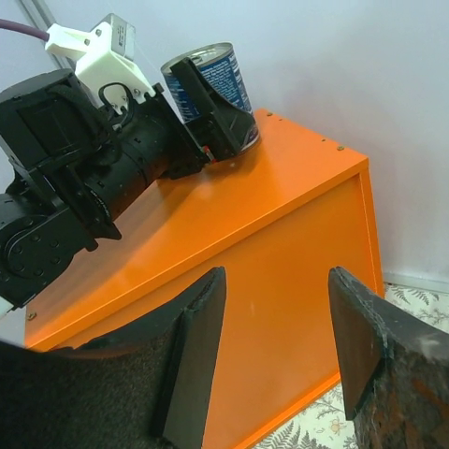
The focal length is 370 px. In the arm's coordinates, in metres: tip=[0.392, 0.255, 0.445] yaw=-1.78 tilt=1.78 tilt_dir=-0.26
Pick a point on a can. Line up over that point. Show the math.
Can: at (214, 60)
Spot straight below the gripper: (322, 391)
Gap right in the image ~ -0.062 m
Gap up in the image ~ 0.297 m
Image right, in the arm's axes = (cos(yaw), sin(yaw)) = (cos(-1.78), sin(-1.78)) = (-0.208, -0.978)
Image up, in the arm's axes = (-sin(yaw), cos(yaw)) = (0.978, -0.208)
Move = gap right * image right + gap up * image up = -0.062 * (-0.208, -0.978) + 0.297 * (0.978, -0.208) = (0.303, -0.001) m
Goal = tip + move = (0.392, 0.255) + (0.303, -0.001) = (0.695, 0.254) m
Length of the move = sqrt(0.303**2 + (-0.001)**2) = 0.303 m
Already lined up (within 0.02 m)? 0.303 >= 0.02, so no
